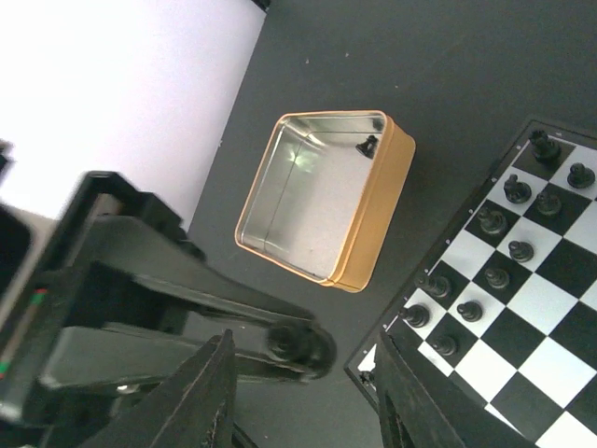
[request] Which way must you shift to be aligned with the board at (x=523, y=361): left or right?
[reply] right
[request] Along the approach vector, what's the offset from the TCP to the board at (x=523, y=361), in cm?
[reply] about 11.6 centimetres
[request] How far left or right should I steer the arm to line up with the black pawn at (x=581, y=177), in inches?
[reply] 7.6 inches to the right
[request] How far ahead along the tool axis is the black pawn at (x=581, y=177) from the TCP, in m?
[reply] about 0.172 metres
